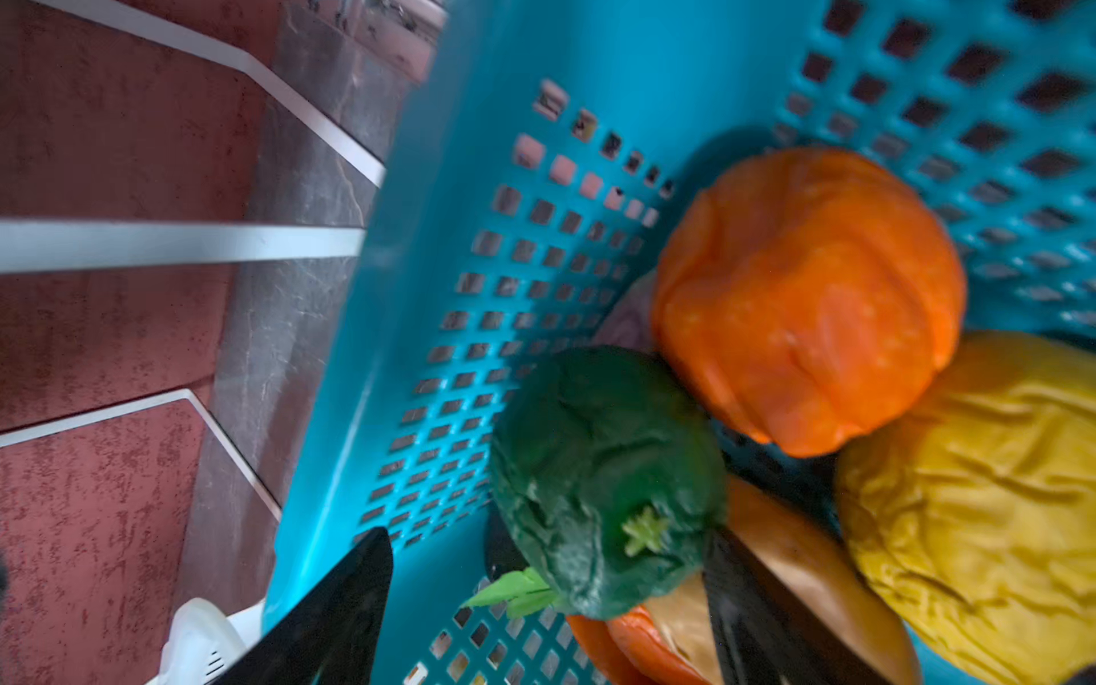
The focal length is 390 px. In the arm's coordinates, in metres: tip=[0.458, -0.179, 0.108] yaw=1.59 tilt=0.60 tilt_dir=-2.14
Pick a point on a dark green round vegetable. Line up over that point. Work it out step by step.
Dark green round vegetable: at (607, 462)
Spot straight below the gripper: (538, 552)
Gap right in the picture ~ 0.015 m
Gap up in the picture ~ 0.025 m
Picture right, in the arm's axes = (cos(yaw), sin(yaw)) = (cos(1.59), sin(1.59)) = (-0.019, 1.000)
Picture up, in the arm's axes = (-sin(yaw), cos(yaw)) = (-1.000, -0.019)
Move = gap right * picture right + gap up * picture up = 0.015 * (-0.019, 1.000) + 0.025 * (-1.000, -0.019) = (-0.025, 0.015) m
New position = tip + move = (0.458, -0.179) + (-0.025, 0.015) = (0.433, -0.164) m
Distance to move = sqrt((-0.025)**2 + 0.015**2) = 0.029 m
Lined up already (within 0.02 m)? 0.029 >= 0.02, so no
